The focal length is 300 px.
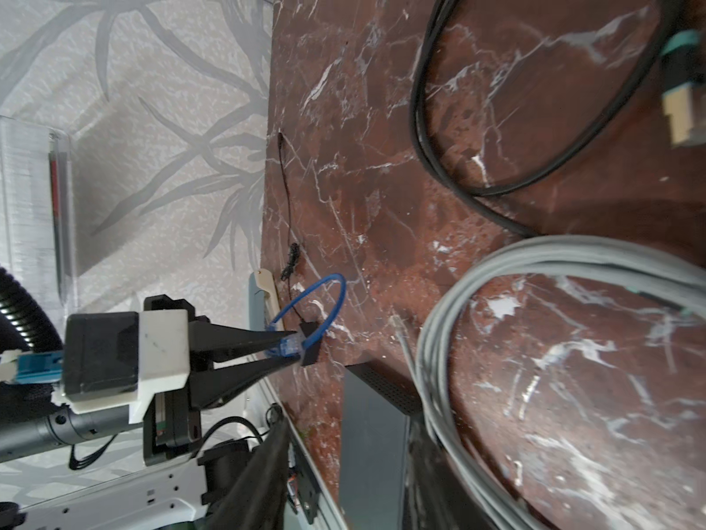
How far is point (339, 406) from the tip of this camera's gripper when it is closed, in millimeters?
323

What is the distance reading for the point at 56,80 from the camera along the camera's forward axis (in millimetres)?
476

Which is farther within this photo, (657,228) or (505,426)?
(505,426)

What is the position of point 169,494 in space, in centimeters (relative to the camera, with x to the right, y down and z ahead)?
(-24.6, 28.7, 38.9)

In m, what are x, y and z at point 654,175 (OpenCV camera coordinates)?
(0.143, -0.040, 0.147)

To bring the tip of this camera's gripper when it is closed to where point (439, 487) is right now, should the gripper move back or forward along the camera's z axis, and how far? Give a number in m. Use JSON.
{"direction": "back", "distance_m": 0.027}

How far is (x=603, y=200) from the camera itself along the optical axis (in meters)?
0.163

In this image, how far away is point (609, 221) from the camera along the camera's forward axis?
6.34 inches

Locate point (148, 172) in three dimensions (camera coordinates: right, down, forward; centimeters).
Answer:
(-40.2, -16.9, 57.2)

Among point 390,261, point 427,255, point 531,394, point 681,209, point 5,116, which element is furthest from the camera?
point 5,116

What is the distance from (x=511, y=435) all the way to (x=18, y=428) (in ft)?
1.026

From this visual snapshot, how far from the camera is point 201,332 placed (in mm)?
205

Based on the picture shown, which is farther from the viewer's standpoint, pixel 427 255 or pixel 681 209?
pixel 427 255

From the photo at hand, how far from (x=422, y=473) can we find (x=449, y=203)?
0.202 metres

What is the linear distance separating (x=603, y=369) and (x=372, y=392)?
7.26 inches

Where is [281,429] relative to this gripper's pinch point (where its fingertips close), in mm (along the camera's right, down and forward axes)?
(-17, -6, -6)

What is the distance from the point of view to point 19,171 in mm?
465

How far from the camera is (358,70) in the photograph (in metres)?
0.341

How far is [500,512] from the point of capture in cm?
20.0

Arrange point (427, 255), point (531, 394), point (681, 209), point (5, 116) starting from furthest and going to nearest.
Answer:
point (5, 116) > point (427, 255) > point (531, 394) > point (681, 209)

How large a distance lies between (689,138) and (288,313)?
49.8 centimetres

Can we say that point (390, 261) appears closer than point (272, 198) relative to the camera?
Yes

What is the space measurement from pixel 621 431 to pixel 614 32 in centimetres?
19.2

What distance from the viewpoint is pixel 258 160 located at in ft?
2.198

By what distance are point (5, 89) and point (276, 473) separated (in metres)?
0.712

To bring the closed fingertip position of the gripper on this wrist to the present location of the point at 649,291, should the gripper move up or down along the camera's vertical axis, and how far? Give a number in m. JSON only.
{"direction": "up", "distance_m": 0.041}

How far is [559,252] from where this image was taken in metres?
0.156
